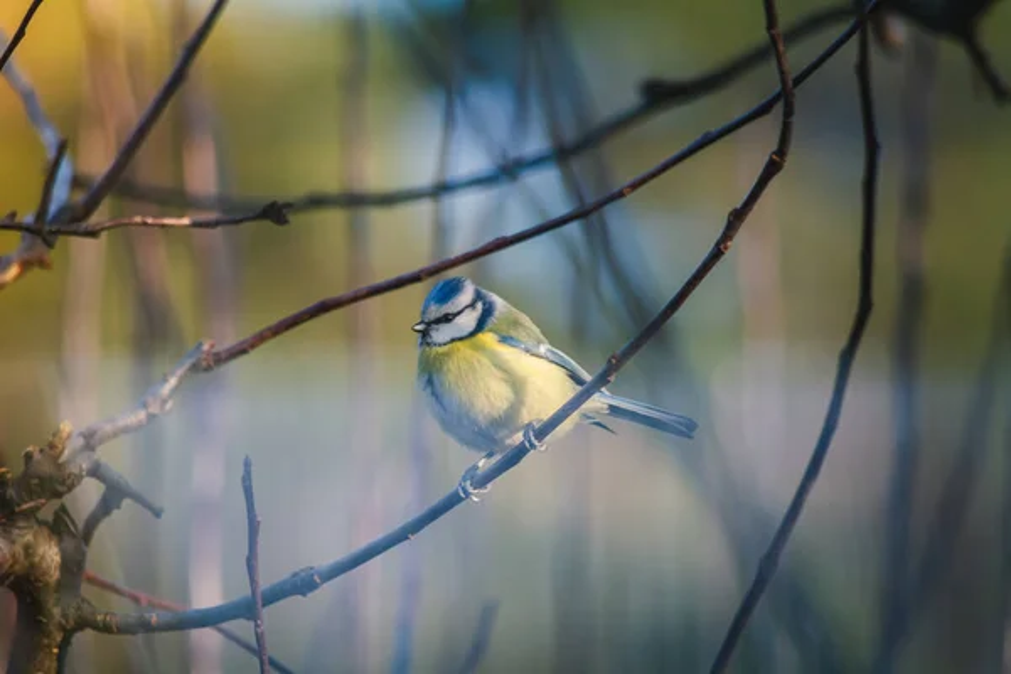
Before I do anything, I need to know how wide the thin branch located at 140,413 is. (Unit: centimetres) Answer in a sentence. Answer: The width across the thin branch located at 140,413 works out to 0.7 cm.
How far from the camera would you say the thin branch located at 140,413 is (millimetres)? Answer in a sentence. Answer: From the viewpoint of this photo, the thin branch located at 140,413 is 593 mm away.
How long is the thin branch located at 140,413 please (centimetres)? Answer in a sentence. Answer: The overall length of the thin branch located at 140,413 works out to 6.7 cm.
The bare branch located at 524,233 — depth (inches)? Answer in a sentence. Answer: Along the camera's viewing axis, the bare branch located at 524,233 is 21.4 in out.
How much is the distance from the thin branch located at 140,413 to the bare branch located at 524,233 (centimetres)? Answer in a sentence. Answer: As the crow flies, the thin branch located at 140,413 to the bare branch located at 524,233 is 16.4 cm.
